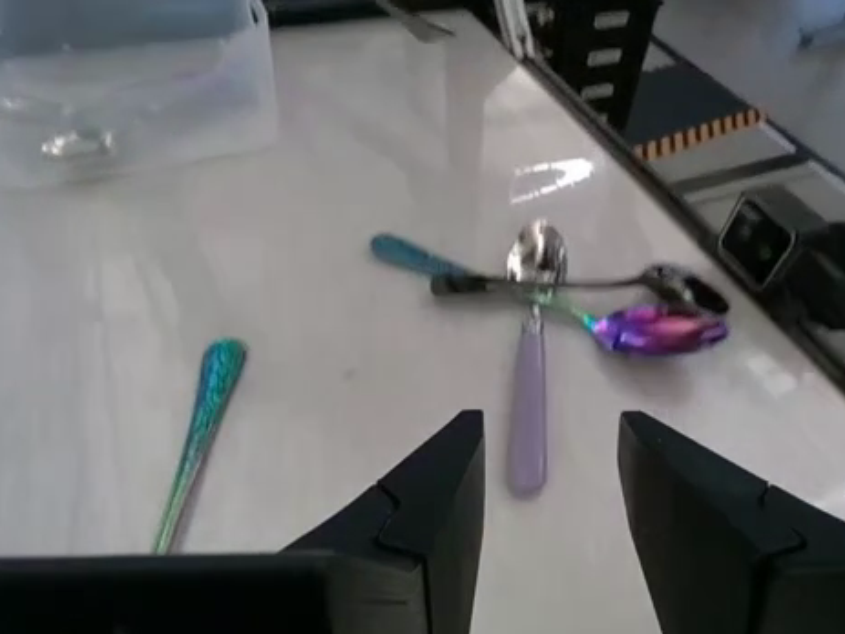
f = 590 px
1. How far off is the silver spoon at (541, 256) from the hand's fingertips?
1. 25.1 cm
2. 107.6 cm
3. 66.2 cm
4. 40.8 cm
1
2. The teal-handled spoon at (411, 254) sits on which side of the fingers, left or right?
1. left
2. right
1
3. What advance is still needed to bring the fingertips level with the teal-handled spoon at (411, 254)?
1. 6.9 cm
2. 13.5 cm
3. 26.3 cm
3
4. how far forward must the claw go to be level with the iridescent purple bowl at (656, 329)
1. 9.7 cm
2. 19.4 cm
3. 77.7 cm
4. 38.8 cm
2
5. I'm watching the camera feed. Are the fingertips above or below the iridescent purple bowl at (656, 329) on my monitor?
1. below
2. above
1
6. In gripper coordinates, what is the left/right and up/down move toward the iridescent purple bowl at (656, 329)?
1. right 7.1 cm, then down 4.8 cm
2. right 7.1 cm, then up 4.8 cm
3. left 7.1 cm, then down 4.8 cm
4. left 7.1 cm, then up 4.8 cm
1
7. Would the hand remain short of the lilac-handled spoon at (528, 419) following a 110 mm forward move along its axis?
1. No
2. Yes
2
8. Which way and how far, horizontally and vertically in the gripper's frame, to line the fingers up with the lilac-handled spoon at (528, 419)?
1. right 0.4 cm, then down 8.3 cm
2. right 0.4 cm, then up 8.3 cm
1
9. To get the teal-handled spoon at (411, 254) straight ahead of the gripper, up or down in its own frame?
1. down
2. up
1
